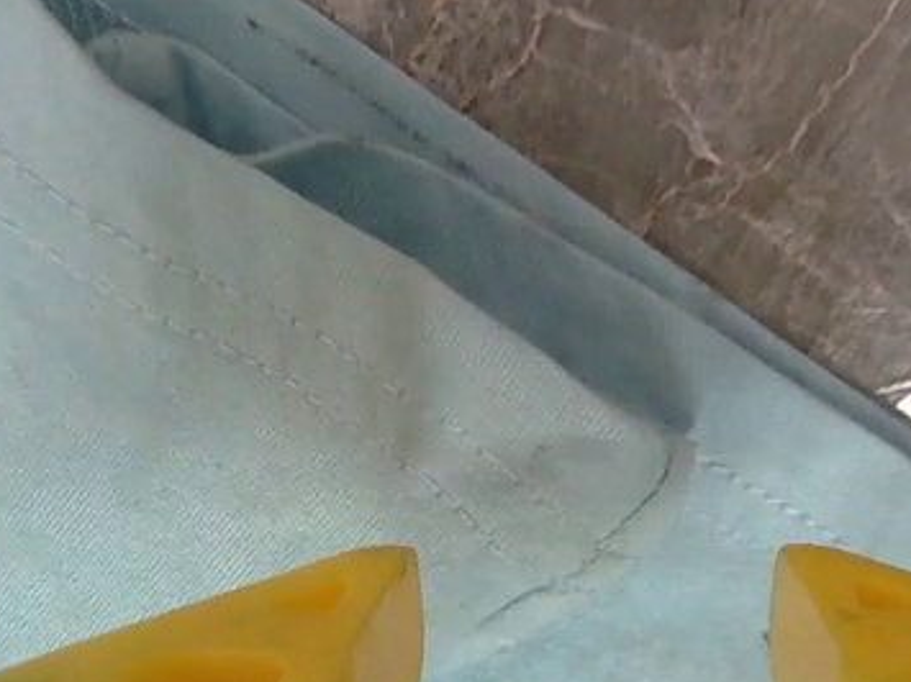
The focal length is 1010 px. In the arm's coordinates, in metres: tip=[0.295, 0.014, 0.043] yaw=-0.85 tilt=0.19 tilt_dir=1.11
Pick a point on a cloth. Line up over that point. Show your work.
Cloth: pixel (101, 370)
Spot straight below the gripper: (610, 466)
Error right in the image ≈ -0.058 m
Error up in the image ≈ 0.011 m
Image right, in the arm's axes = (cos(yaw), sin(yaw)) = (cos(-0.85), sin(-0.85)) = (0.660, -0.751)
Image up, in the arm's axes = (-sin(yaw), cos(yaw)) = (0.751, 0.660)
Move = error right · image right + error up · image up = -0.058 · (0.660, -0.751) + 0.011 · (0.751, 0.660) = (-0.030, 0.051) m
Goal = tip + move = (0.295, 0.014) + (-0.030, 0.051) = (0.265, 0.065) m
Distance to move = √((-0.030)² + 0.051²) = 0.059 m
Lined up to begin with (within 0.02 m)? 0.059 ≥ 0.02, so no
